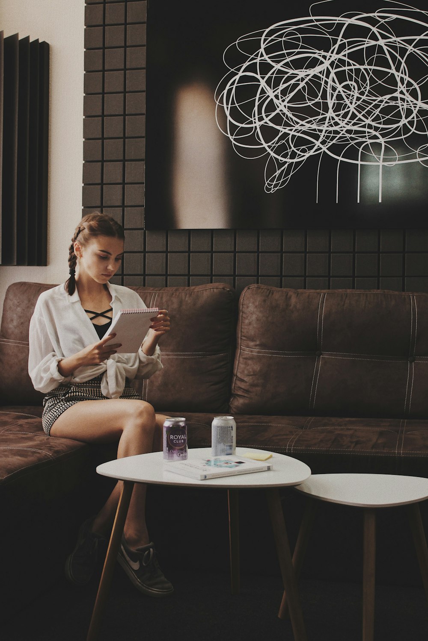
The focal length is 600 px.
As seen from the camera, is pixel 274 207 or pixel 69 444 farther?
pixel 274 207

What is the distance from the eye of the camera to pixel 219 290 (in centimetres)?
289

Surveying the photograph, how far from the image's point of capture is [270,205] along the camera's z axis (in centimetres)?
311

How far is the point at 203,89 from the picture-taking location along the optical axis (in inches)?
125

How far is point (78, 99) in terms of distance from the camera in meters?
3.38

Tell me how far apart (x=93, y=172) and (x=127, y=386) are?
4.71 feet

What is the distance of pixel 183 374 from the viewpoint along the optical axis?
2801 millimetres

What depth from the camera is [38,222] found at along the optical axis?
3336 mm

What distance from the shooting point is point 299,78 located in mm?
3057

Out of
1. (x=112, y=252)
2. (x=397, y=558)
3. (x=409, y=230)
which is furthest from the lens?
(x=409, y=230)

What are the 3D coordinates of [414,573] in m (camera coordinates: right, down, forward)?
(0.67, 0.85, 2.01)

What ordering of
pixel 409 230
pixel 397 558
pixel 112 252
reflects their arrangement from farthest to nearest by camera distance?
pixel 409 230 → pixel 112 252 → pixel 397 558

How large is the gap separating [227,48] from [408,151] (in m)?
1.07

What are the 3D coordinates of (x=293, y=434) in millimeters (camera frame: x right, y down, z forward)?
(301, 432, 2281)

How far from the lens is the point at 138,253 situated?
329 centimetres

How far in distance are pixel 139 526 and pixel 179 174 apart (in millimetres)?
1922

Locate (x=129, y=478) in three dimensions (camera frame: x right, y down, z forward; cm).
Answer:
(-22, 41, 157)

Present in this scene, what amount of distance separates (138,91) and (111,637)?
8.72 feet

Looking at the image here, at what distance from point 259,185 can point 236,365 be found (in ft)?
3.16

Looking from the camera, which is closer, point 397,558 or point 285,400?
point 397,558

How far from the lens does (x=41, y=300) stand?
7.70 ft

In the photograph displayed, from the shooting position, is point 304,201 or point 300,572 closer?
point 300,572

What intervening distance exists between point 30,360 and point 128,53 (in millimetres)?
1910
